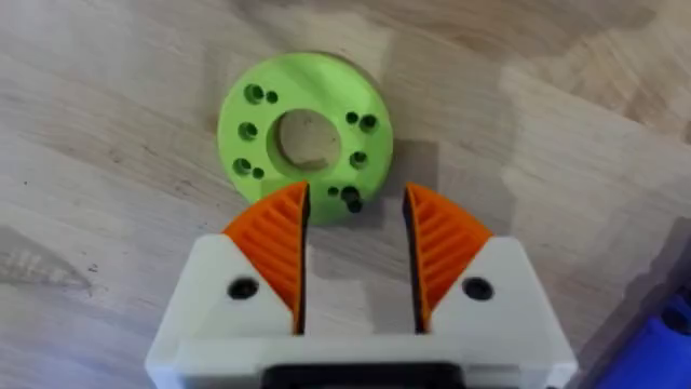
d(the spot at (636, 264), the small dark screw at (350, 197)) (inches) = 7.1
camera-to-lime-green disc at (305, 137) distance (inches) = 8.7
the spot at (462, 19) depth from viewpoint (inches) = 7.8
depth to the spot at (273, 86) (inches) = 7.6
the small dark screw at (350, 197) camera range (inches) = 8.3
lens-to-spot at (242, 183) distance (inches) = 8.3
